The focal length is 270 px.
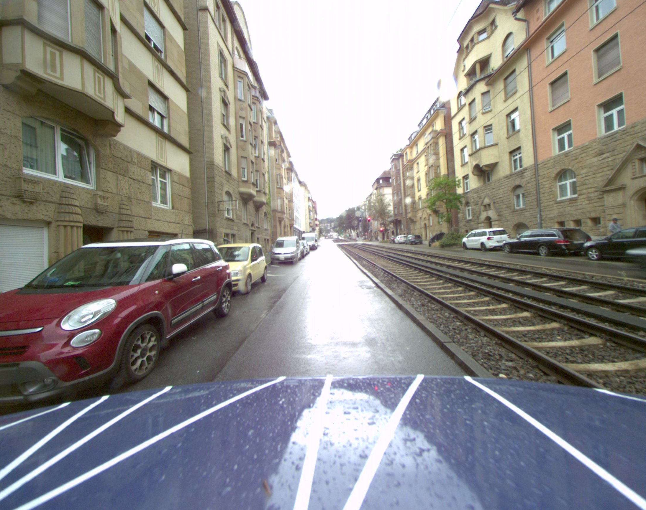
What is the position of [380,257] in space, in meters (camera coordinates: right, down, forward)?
(4.42, 0.14, 20.50)

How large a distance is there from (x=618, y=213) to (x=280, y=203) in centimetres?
3217

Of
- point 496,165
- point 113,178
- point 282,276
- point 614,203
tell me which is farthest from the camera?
point 496,165

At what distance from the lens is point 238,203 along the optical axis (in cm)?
2048

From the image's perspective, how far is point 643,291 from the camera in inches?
248

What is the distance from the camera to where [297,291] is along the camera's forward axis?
29.0 ft

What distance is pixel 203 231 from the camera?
1640 cm

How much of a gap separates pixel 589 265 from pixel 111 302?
15.6m

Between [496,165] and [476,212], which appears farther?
[476,212]

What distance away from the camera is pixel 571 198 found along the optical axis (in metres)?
17.4

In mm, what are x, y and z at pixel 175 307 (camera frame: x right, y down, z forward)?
(-2076, 726, 3881)

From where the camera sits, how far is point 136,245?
970 cm

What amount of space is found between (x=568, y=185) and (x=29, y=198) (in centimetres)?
2647

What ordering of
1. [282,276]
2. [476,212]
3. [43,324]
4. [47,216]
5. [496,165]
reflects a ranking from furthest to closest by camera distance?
[476,212], [496,165], [282,276], [47,216], [43,324]

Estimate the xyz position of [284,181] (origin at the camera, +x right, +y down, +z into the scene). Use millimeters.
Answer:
(-5588, -10801, 38780)

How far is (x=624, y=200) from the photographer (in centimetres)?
1391

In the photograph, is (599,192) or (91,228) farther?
(599,192)

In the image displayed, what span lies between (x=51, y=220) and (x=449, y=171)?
1540 inches

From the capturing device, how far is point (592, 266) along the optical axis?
10.7 meters

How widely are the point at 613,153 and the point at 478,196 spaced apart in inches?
543

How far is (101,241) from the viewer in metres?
8.64

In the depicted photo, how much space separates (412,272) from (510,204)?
17.7 meters

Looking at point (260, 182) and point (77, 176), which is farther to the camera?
point (260, 182)
